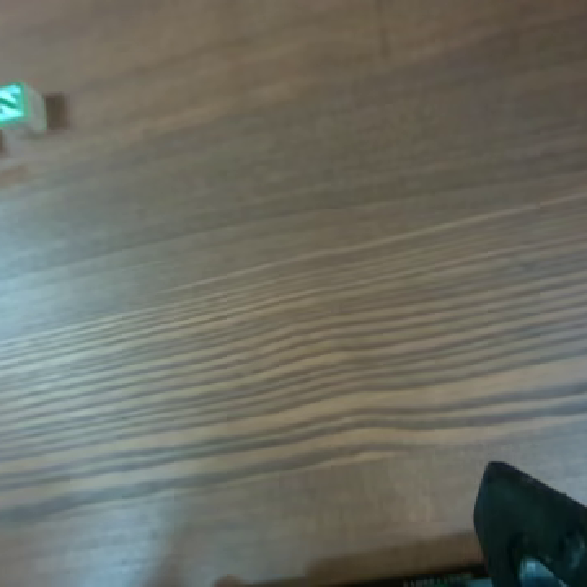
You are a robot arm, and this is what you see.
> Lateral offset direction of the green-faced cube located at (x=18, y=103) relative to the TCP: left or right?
left
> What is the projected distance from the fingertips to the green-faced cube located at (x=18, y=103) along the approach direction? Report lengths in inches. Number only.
13.6
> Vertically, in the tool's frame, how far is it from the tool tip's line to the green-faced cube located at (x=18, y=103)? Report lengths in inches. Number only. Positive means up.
+1.4
